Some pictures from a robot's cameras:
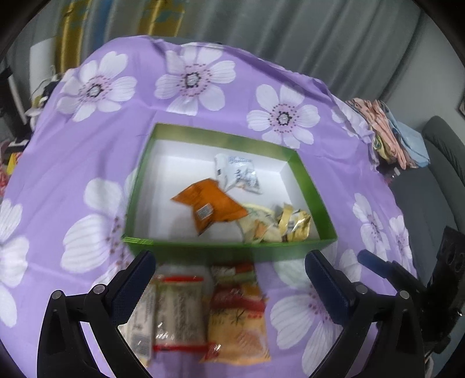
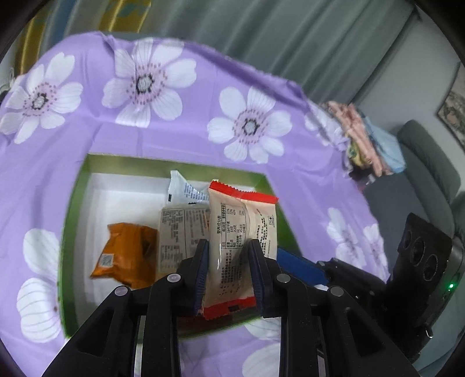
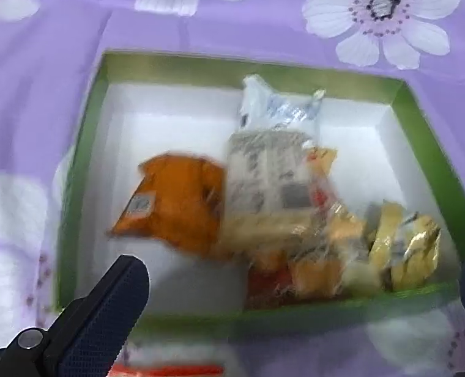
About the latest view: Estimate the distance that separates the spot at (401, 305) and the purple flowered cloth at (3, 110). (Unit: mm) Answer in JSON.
{"value_mm": 357}
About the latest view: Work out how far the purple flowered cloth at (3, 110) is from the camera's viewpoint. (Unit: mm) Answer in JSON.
{"value_mm": 296}
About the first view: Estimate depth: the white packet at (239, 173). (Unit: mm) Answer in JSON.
{"value_mm": 287}
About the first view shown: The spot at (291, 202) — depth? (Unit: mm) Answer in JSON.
{"value_mm": 339}
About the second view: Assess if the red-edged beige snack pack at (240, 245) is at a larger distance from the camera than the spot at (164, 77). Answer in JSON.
{"value": false}
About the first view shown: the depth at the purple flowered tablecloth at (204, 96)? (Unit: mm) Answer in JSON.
{"value_mm": 440}
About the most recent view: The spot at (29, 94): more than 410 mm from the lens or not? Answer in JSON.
{"value": false}
